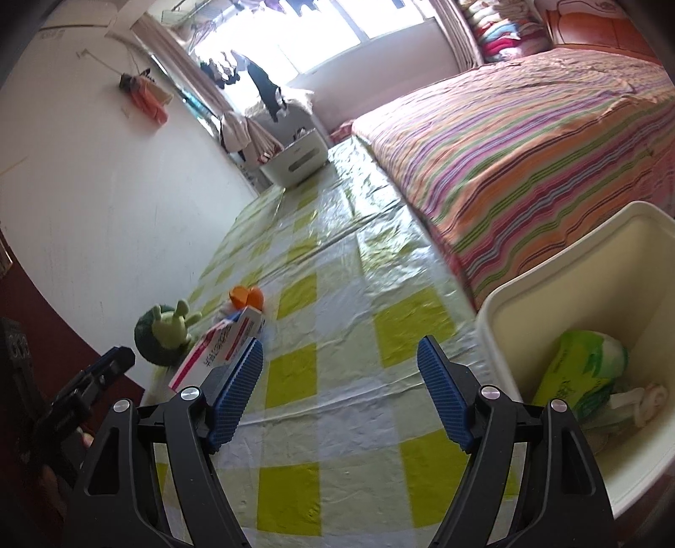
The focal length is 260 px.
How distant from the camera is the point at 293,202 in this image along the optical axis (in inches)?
24.32

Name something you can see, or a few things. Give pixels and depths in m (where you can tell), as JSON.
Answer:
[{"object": "white bin", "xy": [527, 295], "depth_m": 0.138}, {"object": "green packet", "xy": [578, 371]}, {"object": "box", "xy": [224, 350], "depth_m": 0.245}]

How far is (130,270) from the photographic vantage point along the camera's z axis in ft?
2.002

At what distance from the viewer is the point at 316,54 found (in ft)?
6.042

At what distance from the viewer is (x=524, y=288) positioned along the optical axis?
13.8 centimetres

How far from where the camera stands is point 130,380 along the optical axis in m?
0.361

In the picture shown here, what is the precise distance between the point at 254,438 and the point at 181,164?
1291 mm

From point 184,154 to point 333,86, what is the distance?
1741mm

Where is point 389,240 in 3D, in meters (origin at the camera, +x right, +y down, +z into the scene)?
(0.053, -0.039, 0.272)

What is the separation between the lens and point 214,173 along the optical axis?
4.150 ft

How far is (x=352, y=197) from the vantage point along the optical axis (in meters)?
0.425

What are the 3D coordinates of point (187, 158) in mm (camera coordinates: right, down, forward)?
(-779, -607, 1073)

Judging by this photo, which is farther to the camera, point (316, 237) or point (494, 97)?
point (494, 97)

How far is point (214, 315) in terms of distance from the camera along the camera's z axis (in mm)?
402

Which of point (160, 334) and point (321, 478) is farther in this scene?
point (160, 334)

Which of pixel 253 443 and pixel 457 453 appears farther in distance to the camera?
pixel 253 443

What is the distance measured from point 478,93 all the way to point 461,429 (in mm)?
812

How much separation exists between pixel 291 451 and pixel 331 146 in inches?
87.01
